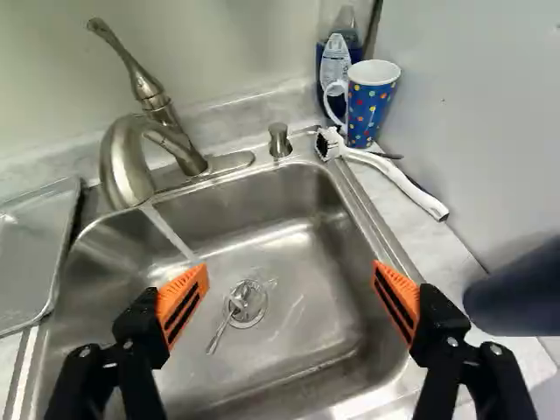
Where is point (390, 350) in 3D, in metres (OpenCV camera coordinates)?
(0.154, 0.200, 0.313)

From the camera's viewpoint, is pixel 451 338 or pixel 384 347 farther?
pixel 384 347

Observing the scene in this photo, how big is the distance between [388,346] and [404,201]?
24.6 centimetres

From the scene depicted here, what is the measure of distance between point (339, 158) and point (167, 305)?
41.8cm

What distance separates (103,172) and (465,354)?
12.27 inches

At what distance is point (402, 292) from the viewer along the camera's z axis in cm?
13.3

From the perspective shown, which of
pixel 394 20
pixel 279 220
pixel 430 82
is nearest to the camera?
pixel 430 82

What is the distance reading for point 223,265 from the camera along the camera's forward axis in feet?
1.875

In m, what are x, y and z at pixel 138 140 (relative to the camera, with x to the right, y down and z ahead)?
(-0.166, -0.086, 0.229)

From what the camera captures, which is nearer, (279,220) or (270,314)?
(270,314)

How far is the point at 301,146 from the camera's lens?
48.8 cm

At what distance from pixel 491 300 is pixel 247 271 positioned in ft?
1.561

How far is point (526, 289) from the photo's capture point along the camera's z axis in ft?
0.612

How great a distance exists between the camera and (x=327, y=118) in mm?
501

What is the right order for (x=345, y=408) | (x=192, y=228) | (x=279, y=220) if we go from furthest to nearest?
(x=279, y=220), (x=192, y=228), (x=345, y=408)

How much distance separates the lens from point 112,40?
261mm

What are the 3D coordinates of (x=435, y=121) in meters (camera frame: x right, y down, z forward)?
(0.230, -0.153, 0.324)

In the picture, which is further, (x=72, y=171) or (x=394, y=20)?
(x=72, y=171)

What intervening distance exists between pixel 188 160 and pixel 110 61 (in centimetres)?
20.6

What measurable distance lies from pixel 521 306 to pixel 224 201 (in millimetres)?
493

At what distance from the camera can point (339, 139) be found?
41.7 centimetres

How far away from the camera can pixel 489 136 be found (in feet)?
0.835

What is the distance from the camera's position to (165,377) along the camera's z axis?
17.64 inches
